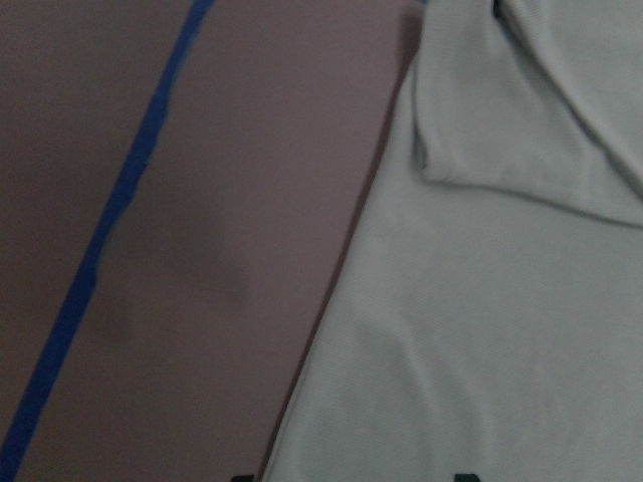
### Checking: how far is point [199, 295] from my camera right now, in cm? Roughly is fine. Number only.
23

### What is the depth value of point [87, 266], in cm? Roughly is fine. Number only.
22

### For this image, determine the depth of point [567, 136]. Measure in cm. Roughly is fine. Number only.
32

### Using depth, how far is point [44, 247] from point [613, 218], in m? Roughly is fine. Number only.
0.35

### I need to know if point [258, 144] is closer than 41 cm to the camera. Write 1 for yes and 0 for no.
1

